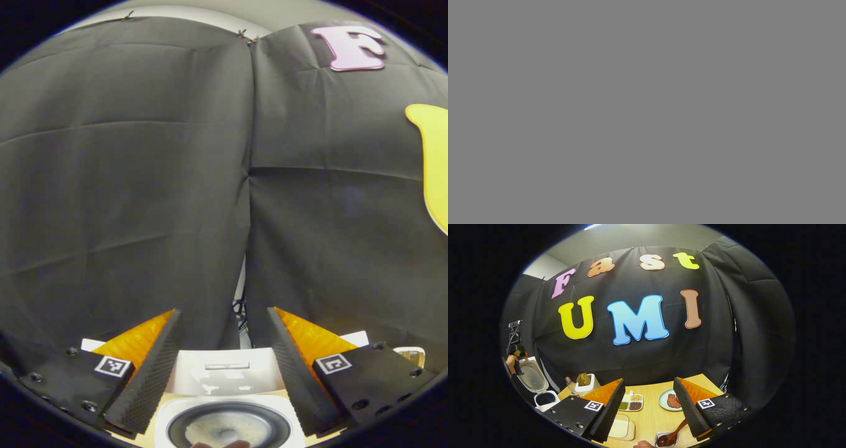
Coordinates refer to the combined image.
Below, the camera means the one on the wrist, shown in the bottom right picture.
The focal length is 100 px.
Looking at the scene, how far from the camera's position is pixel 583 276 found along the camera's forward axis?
0.518 meters

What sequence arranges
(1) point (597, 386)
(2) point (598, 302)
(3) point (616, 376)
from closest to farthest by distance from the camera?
(1) point (597, 386) → (2) point (598, 302) → (3) point (616, 376)

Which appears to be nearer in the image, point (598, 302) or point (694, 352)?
point (598, 302)

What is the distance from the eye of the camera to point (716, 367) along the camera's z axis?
646mm

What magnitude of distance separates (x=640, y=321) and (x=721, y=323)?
0.610 m

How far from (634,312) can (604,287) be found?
1.009 feet

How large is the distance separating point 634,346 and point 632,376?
0.252m

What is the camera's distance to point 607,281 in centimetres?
55.0

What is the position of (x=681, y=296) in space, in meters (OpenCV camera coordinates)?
(0.230, -0.322, 0.600)

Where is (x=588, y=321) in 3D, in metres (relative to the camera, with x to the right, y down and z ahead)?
(-0.394, -0.121, 0.575)

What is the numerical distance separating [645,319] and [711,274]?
746mm

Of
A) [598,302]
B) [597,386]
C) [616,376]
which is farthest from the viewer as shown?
[616,376]

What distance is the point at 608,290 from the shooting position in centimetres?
56.2

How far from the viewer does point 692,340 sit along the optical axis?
650 mm

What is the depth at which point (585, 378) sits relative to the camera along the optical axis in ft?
1.511

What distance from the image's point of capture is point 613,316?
23.12 inches

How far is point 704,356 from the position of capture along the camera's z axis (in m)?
0.680

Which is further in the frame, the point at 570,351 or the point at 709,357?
the point at 709,357

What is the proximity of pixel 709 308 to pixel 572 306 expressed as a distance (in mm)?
1018

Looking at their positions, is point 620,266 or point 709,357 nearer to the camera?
point 620,266

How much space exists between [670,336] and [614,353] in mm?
384

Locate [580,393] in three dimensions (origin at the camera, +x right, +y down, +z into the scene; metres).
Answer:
(-0.370, 0.344, 0.365)

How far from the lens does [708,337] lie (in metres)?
0.658
